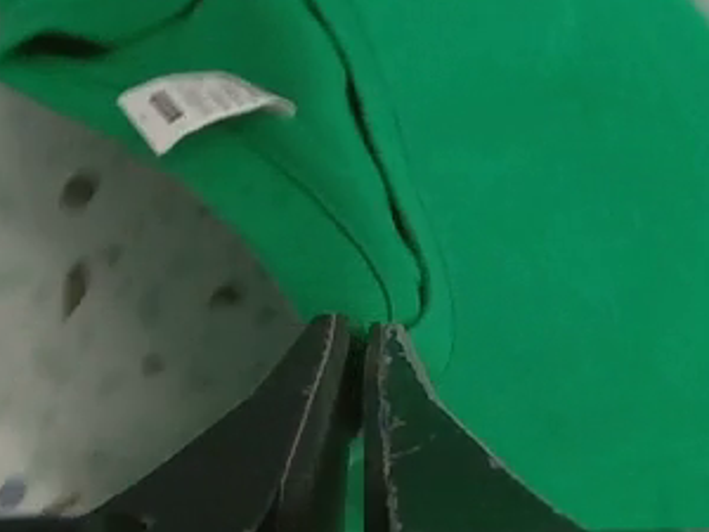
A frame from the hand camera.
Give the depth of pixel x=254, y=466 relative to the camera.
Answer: The z-distance from the camera to pixel x=254, y=466 is 8.8 cm.
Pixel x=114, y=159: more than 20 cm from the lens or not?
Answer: yep
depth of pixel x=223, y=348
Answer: The range from the camera to pixel x=223, y=348 is 45.6 cm.
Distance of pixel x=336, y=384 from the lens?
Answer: Pixel x=336, y=384 is at a depth of 11.7 cm.
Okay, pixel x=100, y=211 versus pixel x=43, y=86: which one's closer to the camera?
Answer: In the comparison between pixel x=100, y=211 and pixel x=43, y=86, the closer to the camera is pixel x=43, y=86.
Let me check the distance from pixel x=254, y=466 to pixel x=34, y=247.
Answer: The distance from pixel x=254, y=466 to pixel x=34, y=247 is 34.2 cm.
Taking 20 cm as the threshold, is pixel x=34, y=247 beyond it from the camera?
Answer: yep
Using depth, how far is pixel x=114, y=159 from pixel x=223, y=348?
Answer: A string stretched from pixel x=114, y=159 to pixel x=223, y=348 would measure 10.4 cm.
